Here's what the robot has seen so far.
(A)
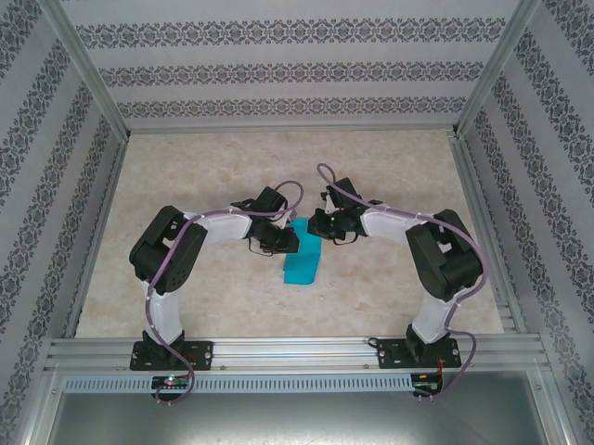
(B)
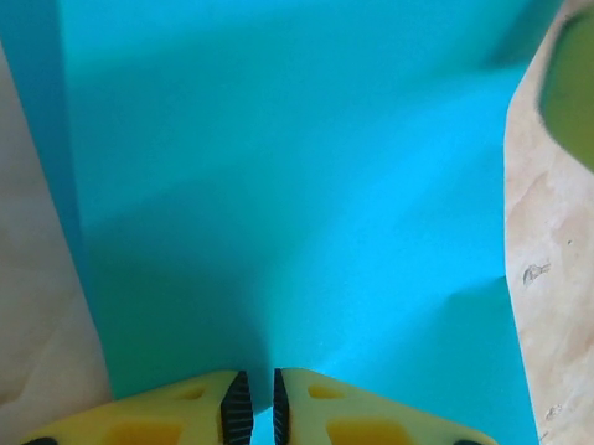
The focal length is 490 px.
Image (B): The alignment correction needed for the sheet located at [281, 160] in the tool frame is 5 millimeters to the right and 43 millimeters up.
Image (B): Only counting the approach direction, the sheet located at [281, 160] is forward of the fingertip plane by 9 millimeters.
